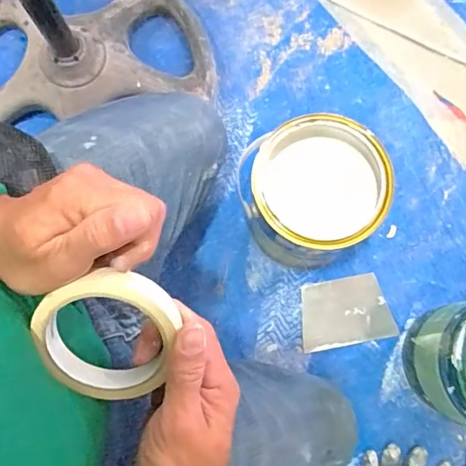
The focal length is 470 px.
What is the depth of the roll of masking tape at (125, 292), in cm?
31.1
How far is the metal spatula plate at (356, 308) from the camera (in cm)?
71.8
